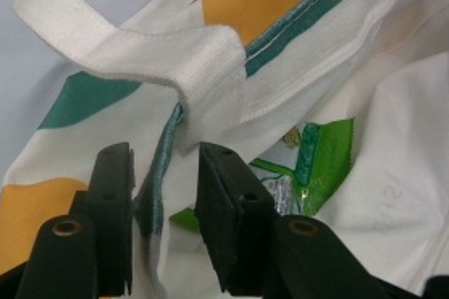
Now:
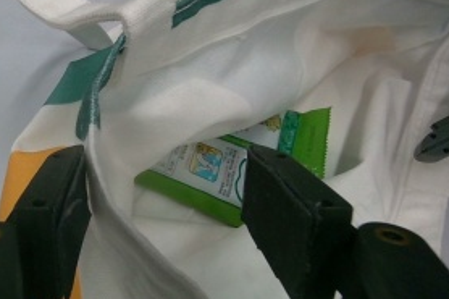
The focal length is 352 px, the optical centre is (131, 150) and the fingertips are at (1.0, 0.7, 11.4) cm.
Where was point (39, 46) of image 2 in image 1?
[34, 55]
